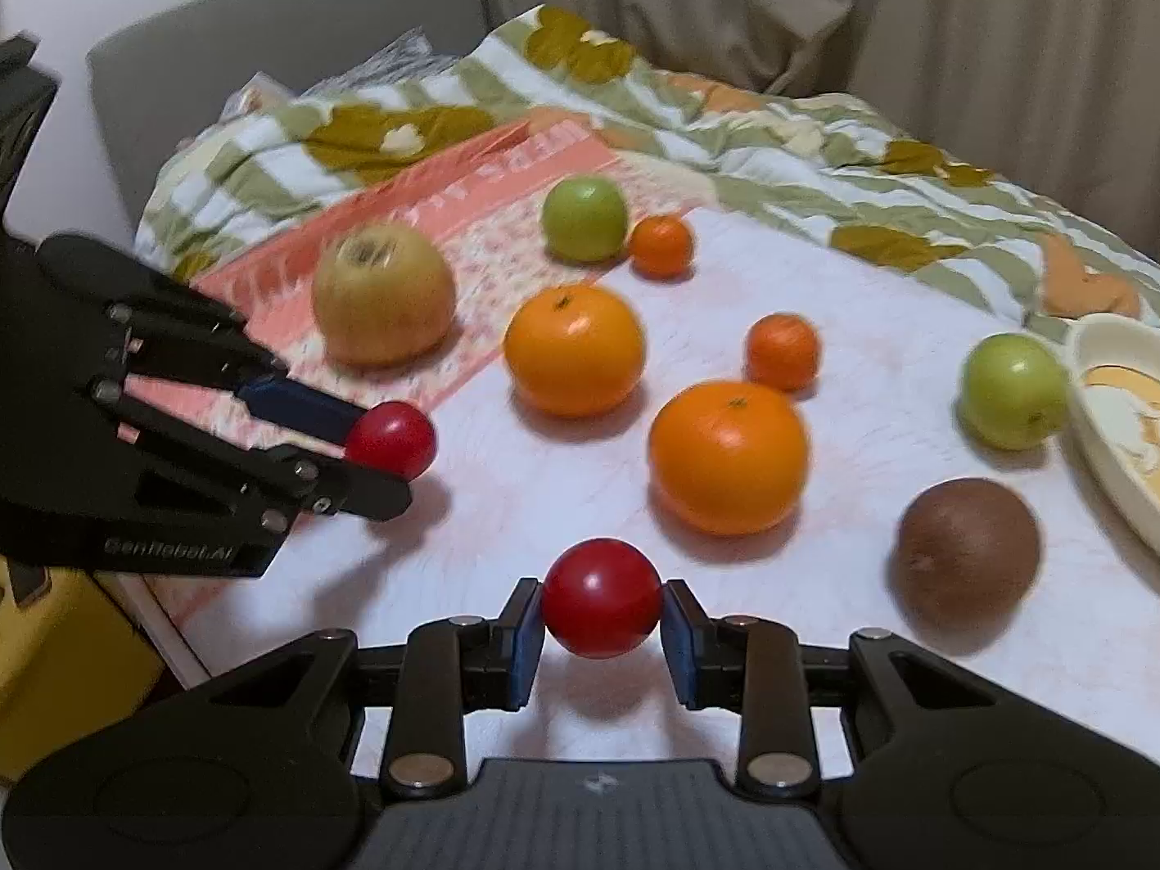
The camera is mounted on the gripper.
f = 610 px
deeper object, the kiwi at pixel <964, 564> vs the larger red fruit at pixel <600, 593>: the kiwi
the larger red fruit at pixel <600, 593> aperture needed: 0.028 meters
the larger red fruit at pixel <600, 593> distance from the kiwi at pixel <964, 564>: 0.122 meters
